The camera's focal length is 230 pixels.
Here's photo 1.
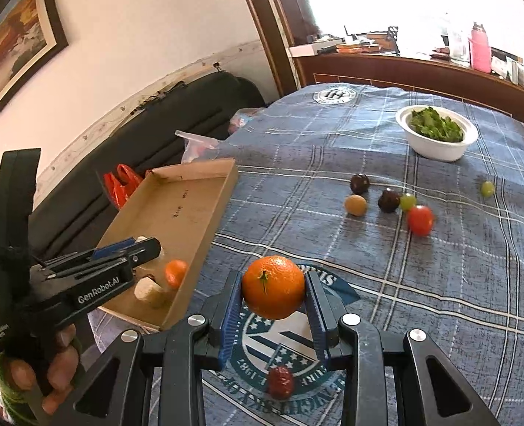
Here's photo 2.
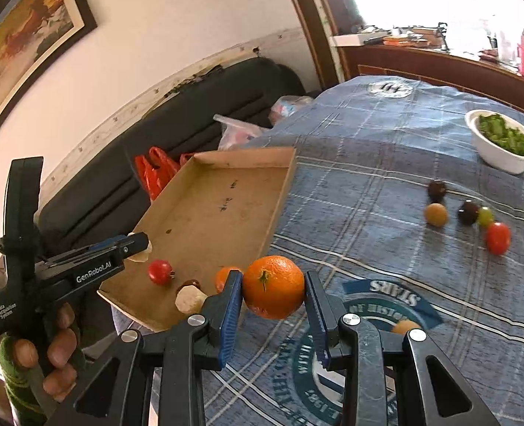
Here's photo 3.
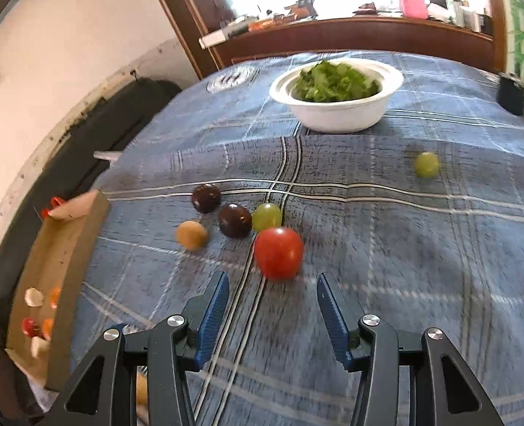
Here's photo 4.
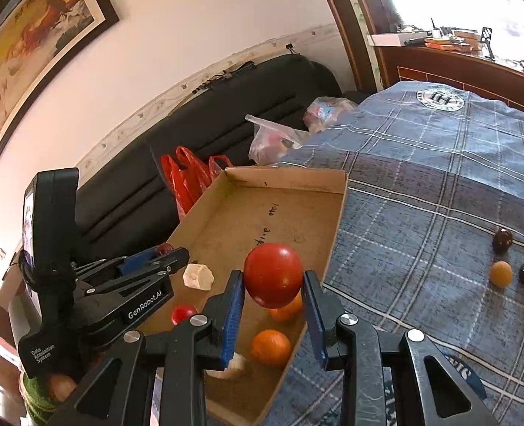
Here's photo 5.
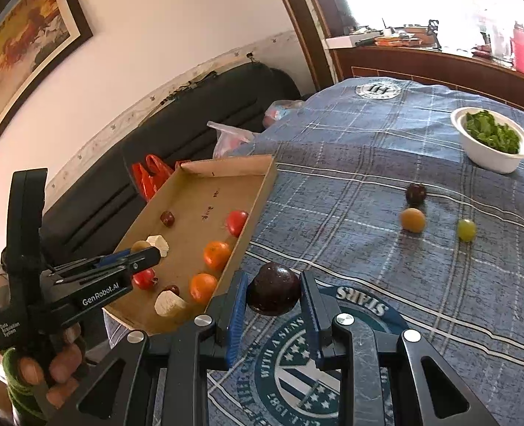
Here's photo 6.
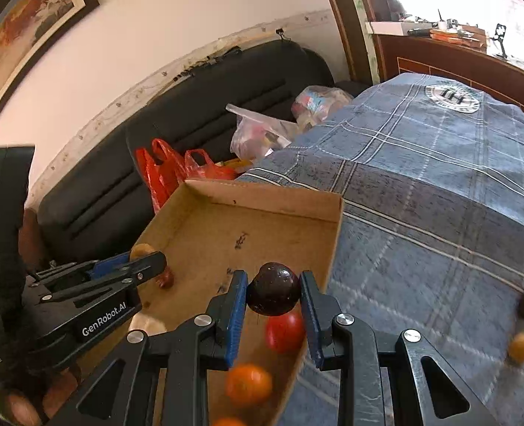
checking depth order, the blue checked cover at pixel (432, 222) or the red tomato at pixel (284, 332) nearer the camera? the red tomato
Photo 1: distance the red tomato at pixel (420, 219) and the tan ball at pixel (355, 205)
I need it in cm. 8.2 centimeters
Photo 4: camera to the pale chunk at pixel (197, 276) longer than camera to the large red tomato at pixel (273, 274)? yes
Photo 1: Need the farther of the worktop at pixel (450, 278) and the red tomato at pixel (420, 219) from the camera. the red tomato
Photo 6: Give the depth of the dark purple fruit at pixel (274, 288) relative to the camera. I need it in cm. 10.5 centimeters
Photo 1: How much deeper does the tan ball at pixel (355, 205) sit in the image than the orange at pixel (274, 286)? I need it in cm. 15.5 centimeters
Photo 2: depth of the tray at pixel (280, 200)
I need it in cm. 27.4 centimeters
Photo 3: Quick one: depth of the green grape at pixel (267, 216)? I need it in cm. 16.7 centimeters
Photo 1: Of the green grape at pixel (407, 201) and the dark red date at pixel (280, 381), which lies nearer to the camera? the dark red date
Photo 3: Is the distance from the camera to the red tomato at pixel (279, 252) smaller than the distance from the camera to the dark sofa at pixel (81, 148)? yes
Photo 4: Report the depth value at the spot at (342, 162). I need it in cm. 33.5 centimeters
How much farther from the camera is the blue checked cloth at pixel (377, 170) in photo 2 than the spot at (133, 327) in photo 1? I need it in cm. 5.7 centimeters
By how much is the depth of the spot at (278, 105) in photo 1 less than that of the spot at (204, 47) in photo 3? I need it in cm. 26.8 centimeters
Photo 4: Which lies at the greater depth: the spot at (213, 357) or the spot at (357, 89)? the spot at (357, 89)
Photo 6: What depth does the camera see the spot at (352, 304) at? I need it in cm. 16.5 centimeters
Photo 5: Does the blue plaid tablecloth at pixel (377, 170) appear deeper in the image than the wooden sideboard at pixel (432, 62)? no
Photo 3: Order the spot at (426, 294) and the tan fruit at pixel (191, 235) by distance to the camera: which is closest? the spot at (426, 294)
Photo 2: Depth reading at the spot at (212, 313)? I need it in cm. 8.4 centimeters
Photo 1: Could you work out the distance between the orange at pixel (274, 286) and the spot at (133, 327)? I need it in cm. 24.8 centimeters
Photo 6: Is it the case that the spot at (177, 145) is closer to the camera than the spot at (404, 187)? no
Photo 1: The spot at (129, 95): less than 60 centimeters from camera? no
